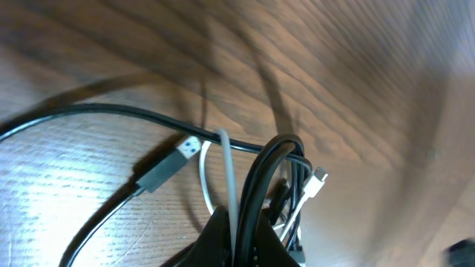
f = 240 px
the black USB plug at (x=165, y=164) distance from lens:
5 in
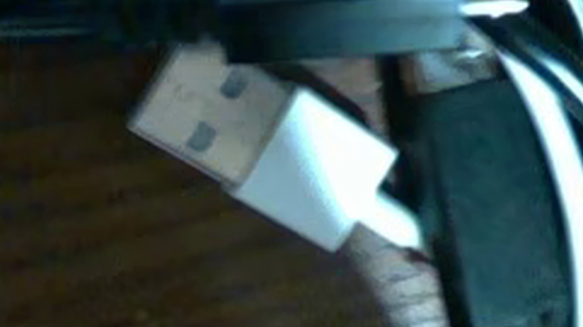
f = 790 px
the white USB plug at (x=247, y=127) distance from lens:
3 in
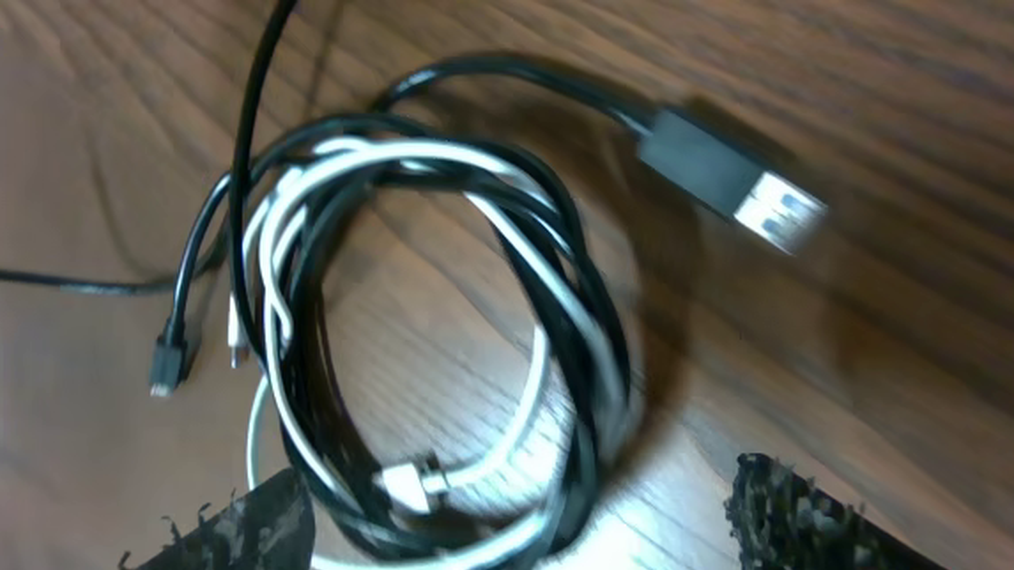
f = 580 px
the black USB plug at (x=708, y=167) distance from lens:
5 in
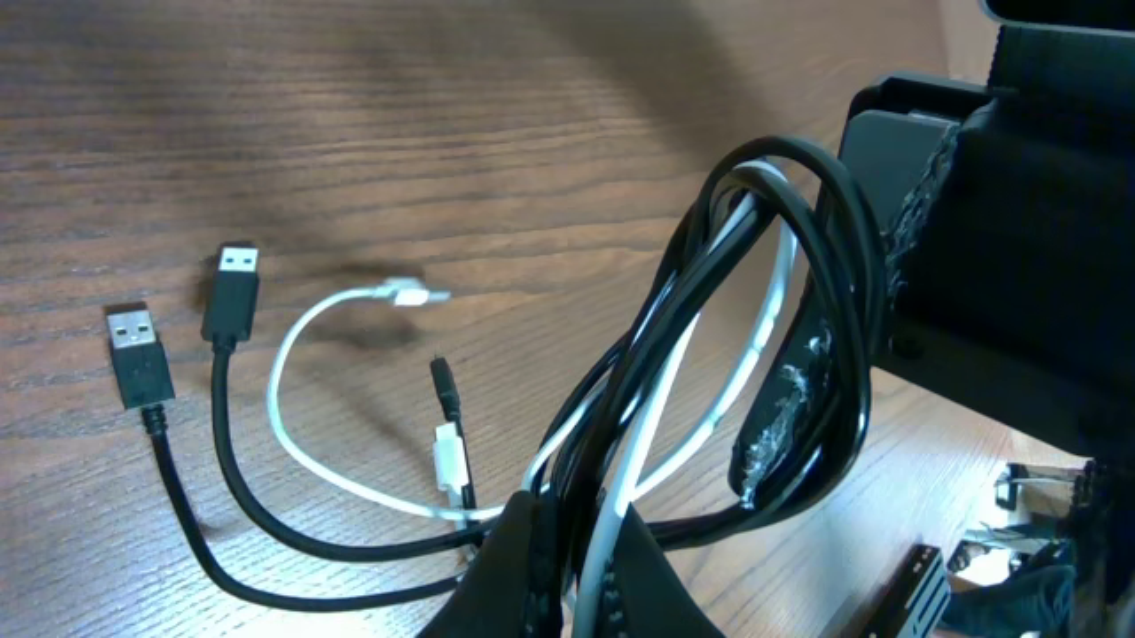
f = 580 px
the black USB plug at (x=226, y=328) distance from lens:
8 in
